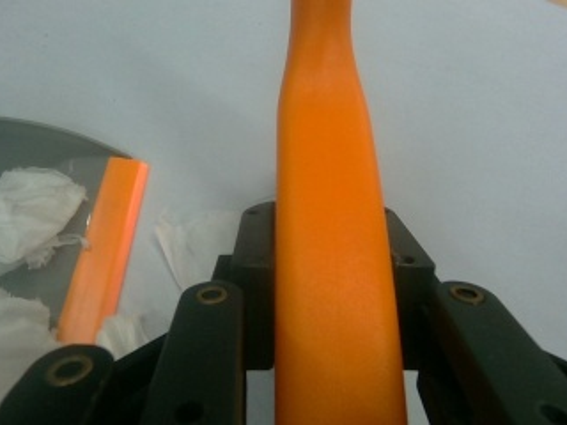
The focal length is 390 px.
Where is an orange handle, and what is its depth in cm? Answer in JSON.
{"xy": [341, 383], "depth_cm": 6.5}
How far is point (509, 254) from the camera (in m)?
0.152
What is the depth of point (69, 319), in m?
0.141
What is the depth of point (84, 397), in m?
0.052
